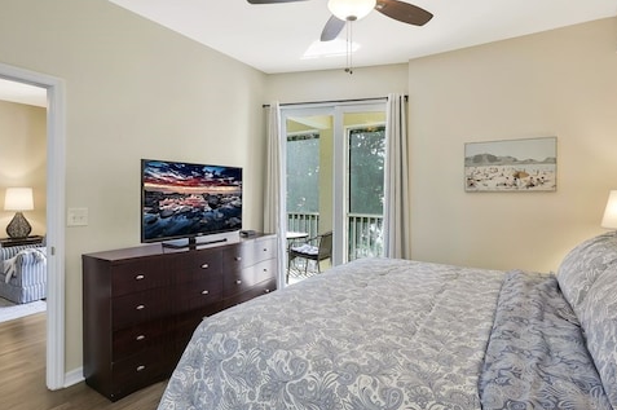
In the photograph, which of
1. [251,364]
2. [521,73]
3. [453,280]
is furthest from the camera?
[521,73]

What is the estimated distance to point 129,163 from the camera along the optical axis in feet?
10.0

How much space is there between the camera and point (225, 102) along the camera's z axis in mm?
4057

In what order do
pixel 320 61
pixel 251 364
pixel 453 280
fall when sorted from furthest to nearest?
pixel 320 61
pixel 453 280
pixel 251 364

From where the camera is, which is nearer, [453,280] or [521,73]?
[453,280]

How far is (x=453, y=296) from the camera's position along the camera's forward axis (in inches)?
79.1

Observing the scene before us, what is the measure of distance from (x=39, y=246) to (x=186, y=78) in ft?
12.3

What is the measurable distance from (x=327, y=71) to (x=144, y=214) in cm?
270

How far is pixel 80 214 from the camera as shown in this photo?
8.96 feet

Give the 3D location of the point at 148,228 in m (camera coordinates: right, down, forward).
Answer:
(-1.23, 0.17, 2.85)

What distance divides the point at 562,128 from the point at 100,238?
12.9ft

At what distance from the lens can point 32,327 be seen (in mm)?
3687

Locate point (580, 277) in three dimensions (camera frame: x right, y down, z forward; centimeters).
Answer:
(124, 33, 173)

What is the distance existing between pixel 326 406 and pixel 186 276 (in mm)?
2030

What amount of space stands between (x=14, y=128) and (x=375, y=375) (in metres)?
6.75

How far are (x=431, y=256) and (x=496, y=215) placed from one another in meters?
0.75

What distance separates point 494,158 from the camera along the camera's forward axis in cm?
352

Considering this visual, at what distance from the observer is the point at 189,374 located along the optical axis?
1.56 metres

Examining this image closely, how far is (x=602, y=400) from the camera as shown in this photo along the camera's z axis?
101 cm

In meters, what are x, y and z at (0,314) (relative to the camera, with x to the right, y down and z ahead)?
(-3.30, 1.17, 4.00)

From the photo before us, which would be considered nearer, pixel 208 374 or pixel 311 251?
pixel 208 374

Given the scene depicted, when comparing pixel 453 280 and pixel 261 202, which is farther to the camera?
pixel 261 202

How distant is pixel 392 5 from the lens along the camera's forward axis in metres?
2.20
